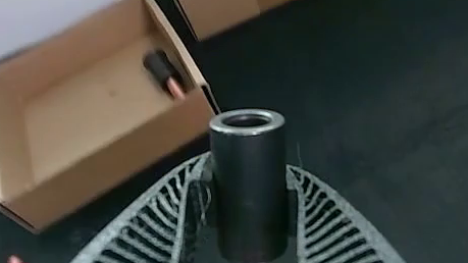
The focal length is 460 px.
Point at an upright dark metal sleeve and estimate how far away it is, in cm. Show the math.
Position in the image: (247, 199)
Opposite edges: (215, 187), (286, 184)
Size in the image = √((286 − 215)² + (187 − 184)²) = 71 px
True size ≈ 1.9 cm
Depth = focal length × true size ÷ size in the image = 460 × 1.9 ÷ 71 = 12.3 cm
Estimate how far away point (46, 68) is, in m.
0.418
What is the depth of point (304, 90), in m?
0.346
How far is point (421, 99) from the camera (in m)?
0.306
